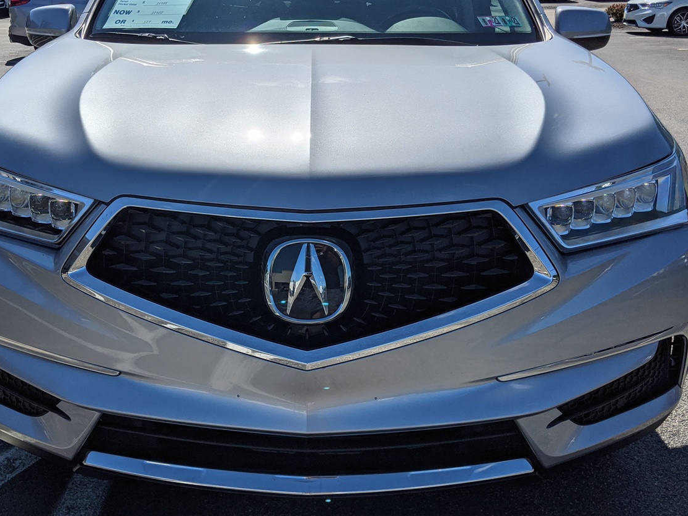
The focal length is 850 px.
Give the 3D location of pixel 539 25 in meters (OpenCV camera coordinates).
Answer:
(0.73, -0.87, 3.21)

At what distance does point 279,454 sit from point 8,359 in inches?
28.1

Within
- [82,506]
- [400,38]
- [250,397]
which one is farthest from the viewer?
[400,38]

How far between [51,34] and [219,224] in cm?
211

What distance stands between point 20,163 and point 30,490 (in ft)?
3.47

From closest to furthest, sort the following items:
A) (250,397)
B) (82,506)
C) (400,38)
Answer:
(250,397) < (82,506) < (400,38)

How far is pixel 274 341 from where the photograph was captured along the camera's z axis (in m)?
1.93

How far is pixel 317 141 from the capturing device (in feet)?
6.61

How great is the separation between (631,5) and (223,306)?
2070 centimetres

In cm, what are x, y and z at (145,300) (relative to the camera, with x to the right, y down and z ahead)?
(-46, 10, 194)

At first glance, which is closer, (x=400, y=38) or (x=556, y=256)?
(x=556, y=256)

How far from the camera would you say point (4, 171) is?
6.90 feet

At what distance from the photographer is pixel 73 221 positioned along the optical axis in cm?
198

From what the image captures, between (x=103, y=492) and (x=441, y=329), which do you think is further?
(x=103, y=492)

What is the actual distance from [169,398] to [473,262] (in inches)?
30.2

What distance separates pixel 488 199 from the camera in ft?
6.39

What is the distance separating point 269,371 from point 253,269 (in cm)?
23

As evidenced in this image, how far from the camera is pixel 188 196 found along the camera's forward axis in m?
1.90

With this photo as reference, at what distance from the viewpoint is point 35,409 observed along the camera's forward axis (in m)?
2.07

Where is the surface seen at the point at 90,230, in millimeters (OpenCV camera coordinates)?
(-593, -64, 1951)

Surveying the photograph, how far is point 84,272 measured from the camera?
1.96 m

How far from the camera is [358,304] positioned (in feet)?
6.38

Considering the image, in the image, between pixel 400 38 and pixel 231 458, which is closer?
pixel 231 458
